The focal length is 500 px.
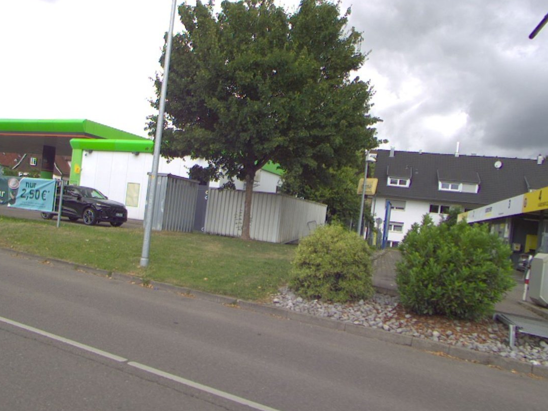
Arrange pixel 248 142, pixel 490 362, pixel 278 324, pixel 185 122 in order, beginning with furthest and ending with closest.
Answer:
1. pixel 185 122
2. pixel 248 142
3. pixel 278 324
4. pixel 490 362

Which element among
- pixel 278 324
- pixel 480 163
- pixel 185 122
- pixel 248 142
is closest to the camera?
pixel 278 324

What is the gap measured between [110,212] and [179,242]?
26.4 feet

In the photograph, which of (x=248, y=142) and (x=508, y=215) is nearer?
(x=248, y=142)

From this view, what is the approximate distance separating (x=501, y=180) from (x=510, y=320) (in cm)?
6095

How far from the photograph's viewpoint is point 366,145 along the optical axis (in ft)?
49.3

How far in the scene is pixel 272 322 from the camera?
316 inches

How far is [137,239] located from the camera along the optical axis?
1395 cm

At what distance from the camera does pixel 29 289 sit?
7.98 m

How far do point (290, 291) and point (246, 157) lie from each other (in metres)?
6.59

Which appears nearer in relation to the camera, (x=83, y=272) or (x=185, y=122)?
(x=83, y=272)

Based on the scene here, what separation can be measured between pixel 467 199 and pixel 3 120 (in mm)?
51050

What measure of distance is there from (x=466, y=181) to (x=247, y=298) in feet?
193

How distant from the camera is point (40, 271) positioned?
9.83 m

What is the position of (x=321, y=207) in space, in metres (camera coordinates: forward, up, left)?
(22.96, -0.08, -2.04)

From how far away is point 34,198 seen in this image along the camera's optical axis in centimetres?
1526

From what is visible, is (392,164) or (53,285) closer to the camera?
(53,285)

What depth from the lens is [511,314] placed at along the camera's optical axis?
928 centimetres

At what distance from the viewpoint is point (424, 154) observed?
69278 mm

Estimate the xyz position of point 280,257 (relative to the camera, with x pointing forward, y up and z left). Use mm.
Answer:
(13713, -1387, -150)

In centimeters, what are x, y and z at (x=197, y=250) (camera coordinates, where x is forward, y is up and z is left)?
(1297, -115, 204)

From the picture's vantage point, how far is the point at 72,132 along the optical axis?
1122 inches

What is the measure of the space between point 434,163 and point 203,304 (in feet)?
207
